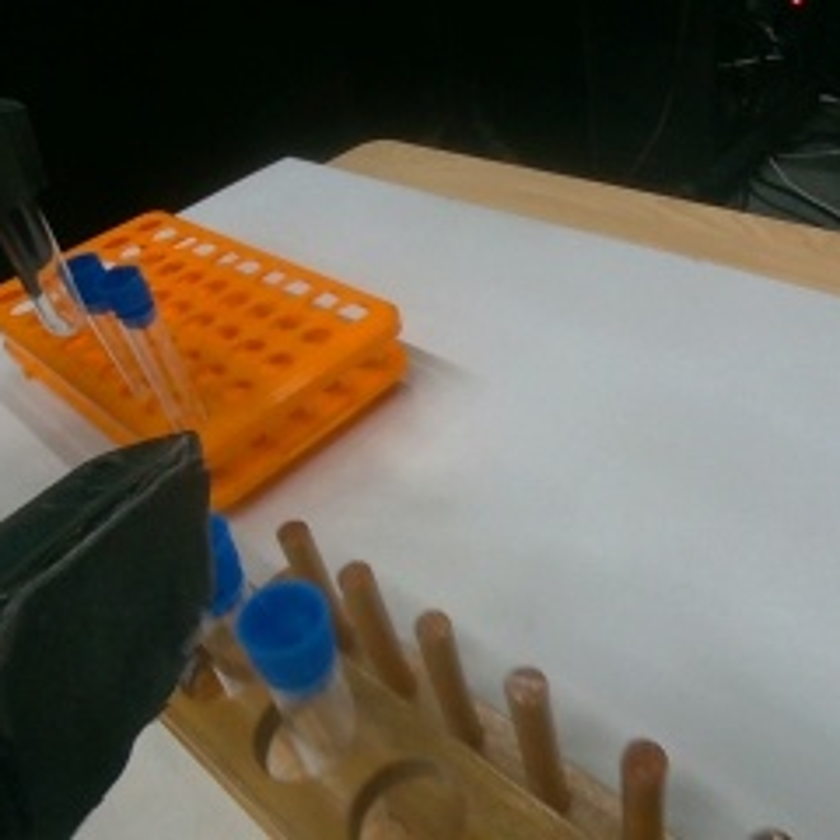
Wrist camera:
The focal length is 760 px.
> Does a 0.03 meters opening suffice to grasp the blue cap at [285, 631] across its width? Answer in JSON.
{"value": true}
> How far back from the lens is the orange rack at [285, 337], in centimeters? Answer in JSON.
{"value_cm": 35.3}
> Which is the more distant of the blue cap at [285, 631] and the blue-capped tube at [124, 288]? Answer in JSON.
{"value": "blue-capped tube"}
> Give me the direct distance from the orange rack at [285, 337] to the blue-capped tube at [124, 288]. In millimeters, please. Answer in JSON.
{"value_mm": 94}
